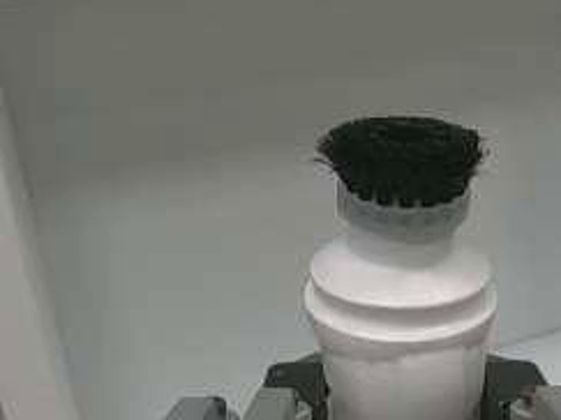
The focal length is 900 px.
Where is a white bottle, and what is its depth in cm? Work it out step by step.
Pixel: (400, 298)
Endpoints: (312, 323), (490, 323)
Span in pixels = 490 − 312 = 178 px
Real span ≈ 3.6 cm
Distance from the camera = focal length × real span ÷ span in pixels = 900 × 3.6 ÷ 178 = 18.2 cm
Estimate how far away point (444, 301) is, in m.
0.18
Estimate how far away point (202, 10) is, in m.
0.38
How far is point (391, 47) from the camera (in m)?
0.40
